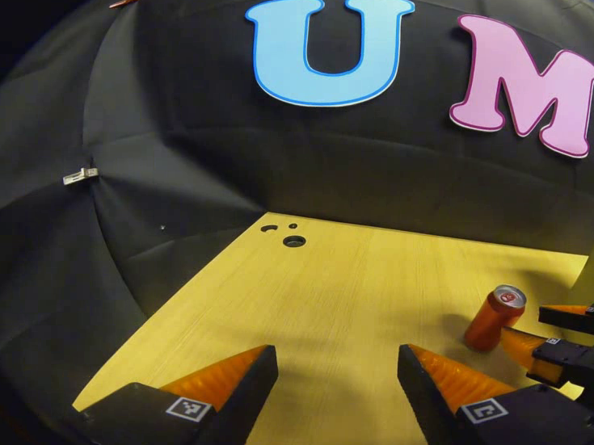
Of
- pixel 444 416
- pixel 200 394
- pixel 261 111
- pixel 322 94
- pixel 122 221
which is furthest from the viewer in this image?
pixel 122 221

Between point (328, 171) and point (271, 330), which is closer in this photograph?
point (271, 330)

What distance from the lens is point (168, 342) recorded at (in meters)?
0.334

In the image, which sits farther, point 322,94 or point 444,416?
point 322,94

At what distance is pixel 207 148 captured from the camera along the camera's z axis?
595mm

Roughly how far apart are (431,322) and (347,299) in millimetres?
154

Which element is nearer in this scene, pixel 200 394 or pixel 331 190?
pixel 200 394

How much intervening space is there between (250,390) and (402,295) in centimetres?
39.0

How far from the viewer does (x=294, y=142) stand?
1.758ft

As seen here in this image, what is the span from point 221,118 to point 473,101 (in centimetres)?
53.1

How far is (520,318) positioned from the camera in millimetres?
315

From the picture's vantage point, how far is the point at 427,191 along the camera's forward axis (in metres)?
0.510

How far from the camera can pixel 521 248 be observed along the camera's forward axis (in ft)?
1.721

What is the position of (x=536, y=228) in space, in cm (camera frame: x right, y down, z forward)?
(58.4, 0.7, 43.6)

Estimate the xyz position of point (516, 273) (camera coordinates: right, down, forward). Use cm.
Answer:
(51.3, 13.1, 43.6)

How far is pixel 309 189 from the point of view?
607mm

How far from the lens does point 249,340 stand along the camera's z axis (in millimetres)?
345

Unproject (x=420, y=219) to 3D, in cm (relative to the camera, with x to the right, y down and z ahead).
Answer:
(29.4, -1.2, 56.8)

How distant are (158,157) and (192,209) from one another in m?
0.191

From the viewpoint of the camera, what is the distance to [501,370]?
23.0cm

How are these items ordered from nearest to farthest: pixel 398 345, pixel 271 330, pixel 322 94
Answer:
pixel 398 345
pixel 271 330
pixel 322 94

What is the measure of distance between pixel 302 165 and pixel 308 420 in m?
0.537

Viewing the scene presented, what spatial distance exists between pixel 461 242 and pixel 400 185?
0.262m
